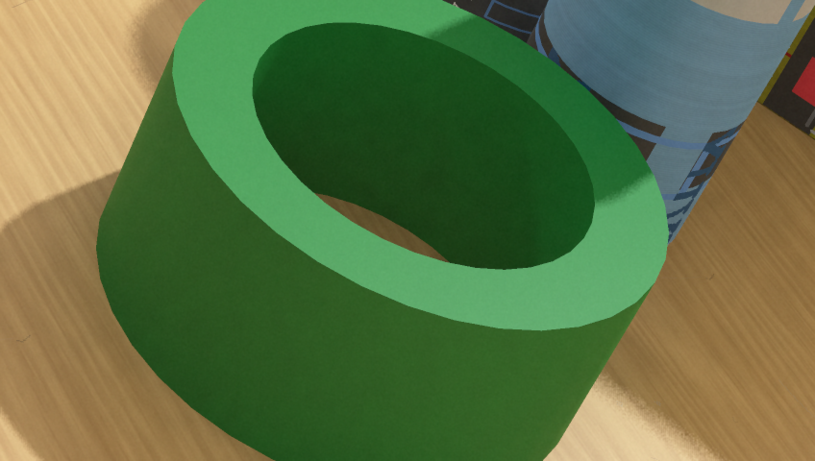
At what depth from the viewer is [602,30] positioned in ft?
2.00

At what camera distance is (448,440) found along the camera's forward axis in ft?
1.79

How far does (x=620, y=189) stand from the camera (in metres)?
0.58

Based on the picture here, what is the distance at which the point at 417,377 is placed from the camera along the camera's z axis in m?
0.53

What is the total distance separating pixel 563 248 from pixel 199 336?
3.39 inches

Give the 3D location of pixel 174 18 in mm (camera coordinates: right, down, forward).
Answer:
(-55, -50, 650)

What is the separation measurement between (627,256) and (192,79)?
95 mm

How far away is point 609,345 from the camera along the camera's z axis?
0.56m

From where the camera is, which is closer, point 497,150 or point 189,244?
point 189,244

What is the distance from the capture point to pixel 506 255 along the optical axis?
60.6 cm

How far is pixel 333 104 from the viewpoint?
1.977ft

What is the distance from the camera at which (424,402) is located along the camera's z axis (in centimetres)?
53.6

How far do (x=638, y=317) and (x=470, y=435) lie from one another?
0.10 metres

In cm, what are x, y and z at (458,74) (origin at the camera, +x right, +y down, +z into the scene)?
(1.1, -3.4, 59.9)

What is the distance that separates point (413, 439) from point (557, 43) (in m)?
0.12

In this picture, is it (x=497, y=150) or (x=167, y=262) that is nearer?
(x=167, y=262)

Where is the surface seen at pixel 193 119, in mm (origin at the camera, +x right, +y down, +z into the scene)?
(-42, -22, 538)

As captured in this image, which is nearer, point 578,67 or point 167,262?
point 167,262

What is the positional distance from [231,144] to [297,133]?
0.226 ft

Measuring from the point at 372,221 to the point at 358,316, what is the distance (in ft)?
0.32

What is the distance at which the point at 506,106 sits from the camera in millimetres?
598
